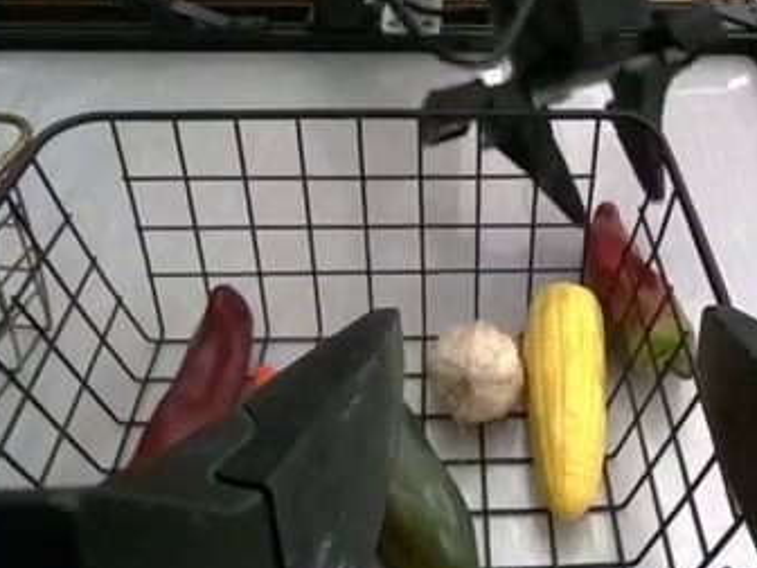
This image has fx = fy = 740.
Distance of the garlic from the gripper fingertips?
23.6cm.
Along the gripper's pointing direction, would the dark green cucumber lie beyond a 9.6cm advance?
Yes.
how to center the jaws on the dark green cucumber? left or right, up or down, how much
Left: 3.4cm, down: 17.3cm.
